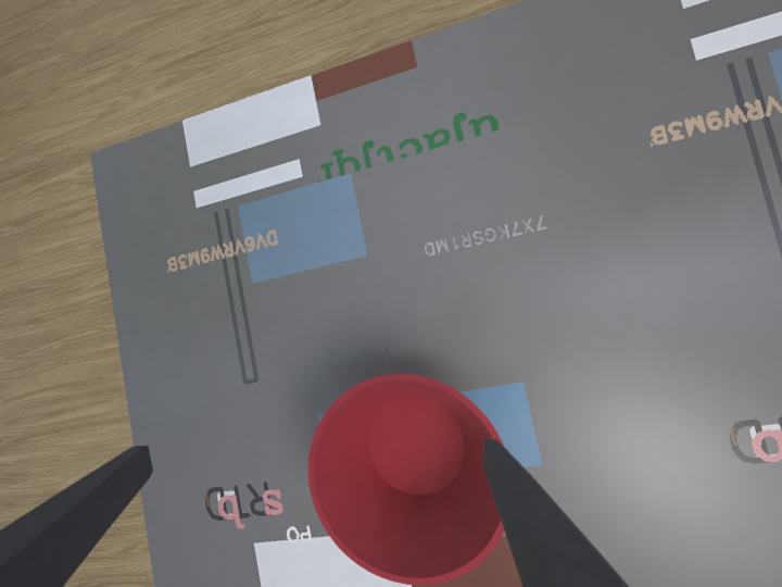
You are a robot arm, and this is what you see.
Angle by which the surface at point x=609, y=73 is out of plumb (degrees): 90°
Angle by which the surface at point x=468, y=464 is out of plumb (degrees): 26°
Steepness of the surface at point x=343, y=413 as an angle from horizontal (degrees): 66°
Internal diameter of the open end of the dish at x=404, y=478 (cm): 7.5 cm
